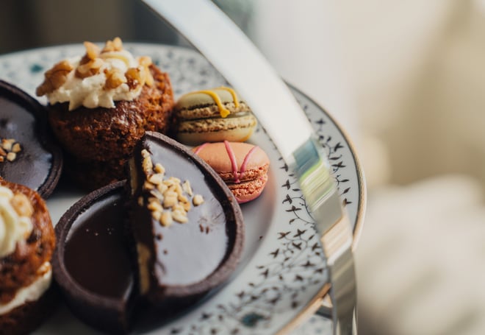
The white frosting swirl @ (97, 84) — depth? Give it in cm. 41.8 centimetres.
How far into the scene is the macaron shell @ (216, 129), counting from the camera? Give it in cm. 43.7 centimetres.
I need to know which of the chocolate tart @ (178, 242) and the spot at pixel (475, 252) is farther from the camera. The spot at pixel (475, 252).
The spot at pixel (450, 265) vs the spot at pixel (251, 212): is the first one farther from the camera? Yes.
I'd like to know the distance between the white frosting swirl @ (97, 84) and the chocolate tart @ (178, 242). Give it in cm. 10.3 centimetres.
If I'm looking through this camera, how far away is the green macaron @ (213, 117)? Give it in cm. 43.9 centimetres.
